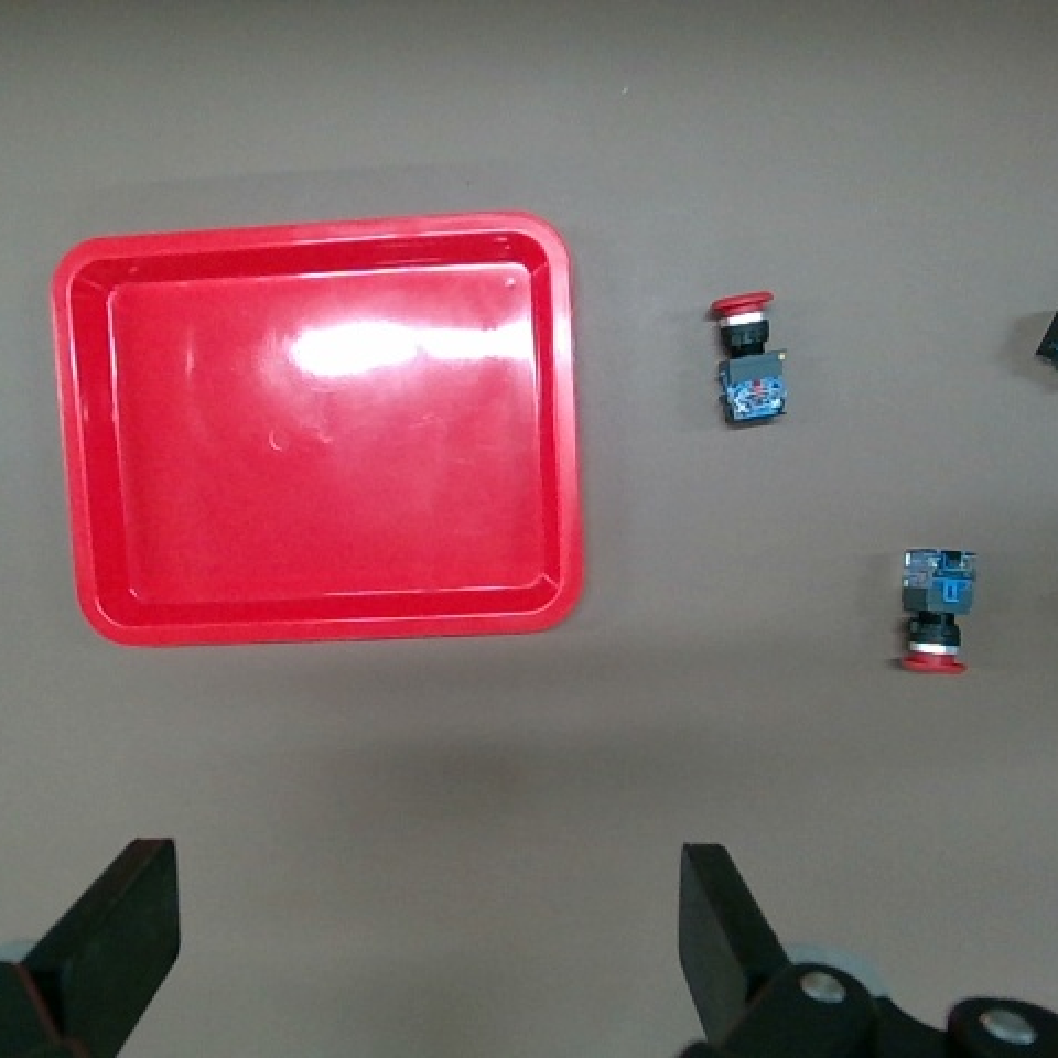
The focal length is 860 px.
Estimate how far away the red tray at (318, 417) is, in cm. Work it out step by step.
True size ≈ 32.9 cm
Opposite edges: (64, 441), (575, 419)
Size in pixels = √((575 − 64)² + (441 − 419)²) = 511 px
Depth = focal length × true size ÷ size in pixels = 860 × 32.9 ÷ 511 = 55.4 cm
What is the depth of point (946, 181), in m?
0.538
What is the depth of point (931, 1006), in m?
0.587
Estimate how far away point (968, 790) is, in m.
0.574
